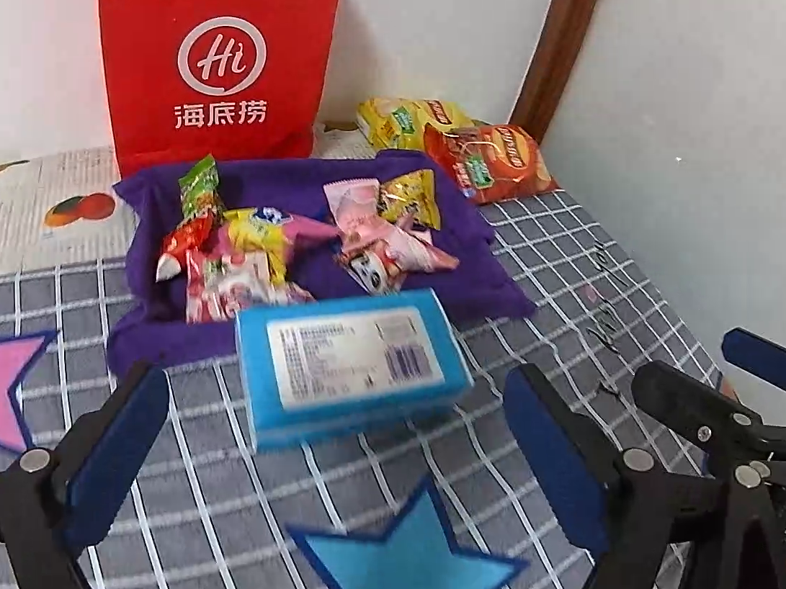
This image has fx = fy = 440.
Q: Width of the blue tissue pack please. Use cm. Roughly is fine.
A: I'd say 10 cm.
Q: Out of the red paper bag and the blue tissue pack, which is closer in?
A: The blue tissue pack is nearer.
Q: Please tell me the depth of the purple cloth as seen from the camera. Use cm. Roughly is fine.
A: It's about 30 cm away.
